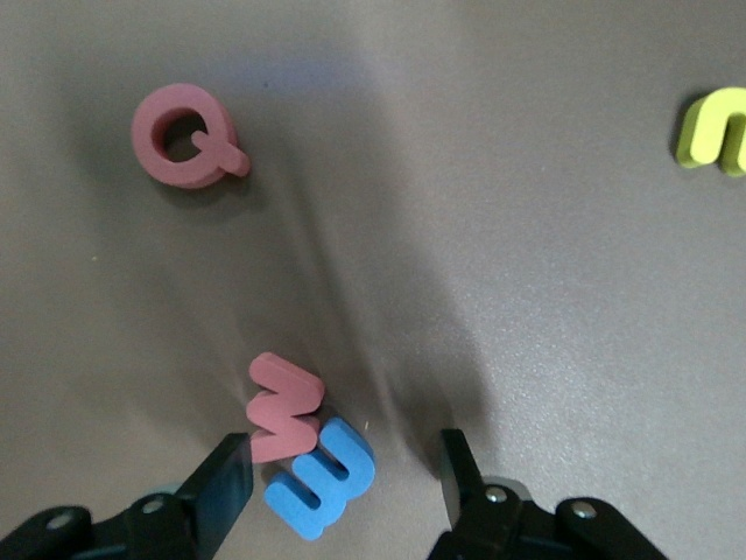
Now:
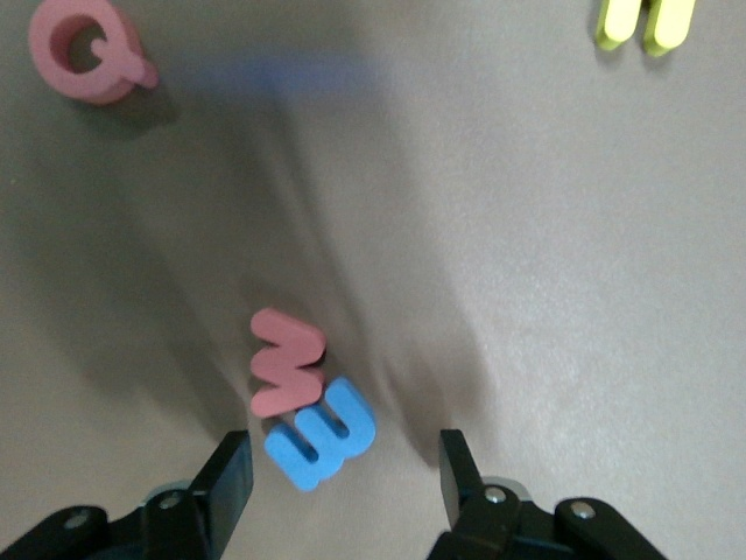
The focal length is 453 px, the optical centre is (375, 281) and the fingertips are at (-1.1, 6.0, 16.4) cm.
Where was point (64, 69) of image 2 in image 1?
[162, 157]
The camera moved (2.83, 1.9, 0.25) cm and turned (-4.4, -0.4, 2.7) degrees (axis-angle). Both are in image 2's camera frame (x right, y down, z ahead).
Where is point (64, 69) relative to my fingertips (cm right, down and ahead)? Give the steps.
Same point in image 1: (162, 157)
Lens distortion: small
Without the rotation = (162, 157) rotated by (4.4, 0.4, -2.7) degrees = (154, 130)
Disparity in x = 154 - 64 = 90 px
Pixels from centre = 154 - 375 = -221 px
Depth = (focal length · move right - pixels from centre · move ahead) / disparity = (453 · 2.83 - (-221) · 0.25) / 90 = (1281.99 - (-55.25)) / 90 = 1337.24 / 90 = 14.9 cm
Right of the camera ≈ -10.4 cm
Down from the camera ≈ -7.1 cm
Offset = (right, down, depth) - fingertips = (-10.4, -7.1, 14.9) - (-1.1, 6.0, 16.4) = (-9.3, -13.1, -1.5) cm
If I closed now, would that point be between the fingertips? no
